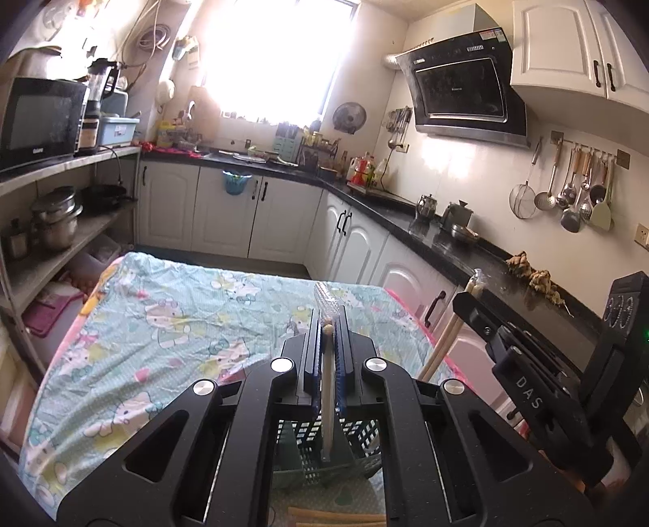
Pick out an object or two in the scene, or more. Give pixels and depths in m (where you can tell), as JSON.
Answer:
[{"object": "light blue cartoon cloth", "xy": [162, 324], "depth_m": 0.374}, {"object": "dark green perforated utensil holder", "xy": [357, 442]}, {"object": "black counter", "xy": [467, 260]}]

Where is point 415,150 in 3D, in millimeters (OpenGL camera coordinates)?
(670, 795, -1634)

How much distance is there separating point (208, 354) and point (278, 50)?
2354 millimetres

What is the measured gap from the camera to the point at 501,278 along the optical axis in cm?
63.7

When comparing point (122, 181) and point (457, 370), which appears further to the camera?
point (122, 181)

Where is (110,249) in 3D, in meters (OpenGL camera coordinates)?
(-1.121, 0.048, -0.960)

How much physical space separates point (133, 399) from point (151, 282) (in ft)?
0.970

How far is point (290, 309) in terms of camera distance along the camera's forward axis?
537mm

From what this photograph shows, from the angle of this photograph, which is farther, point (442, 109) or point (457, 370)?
point (442, 109)

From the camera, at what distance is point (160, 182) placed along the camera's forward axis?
4.202 ft

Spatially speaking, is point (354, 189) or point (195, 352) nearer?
point (195, 352)

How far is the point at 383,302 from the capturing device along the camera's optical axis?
67.4 cm

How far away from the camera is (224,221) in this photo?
154.0 cm

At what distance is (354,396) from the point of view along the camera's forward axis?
0.067 meters

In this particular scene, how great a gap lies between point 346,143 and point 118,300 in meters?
2.094

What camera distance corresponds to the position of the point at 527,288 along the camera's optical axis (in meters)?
0.649

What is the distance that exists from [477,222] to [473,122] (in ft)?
1.803

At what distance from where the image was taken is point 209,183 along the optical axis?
4.585 feet
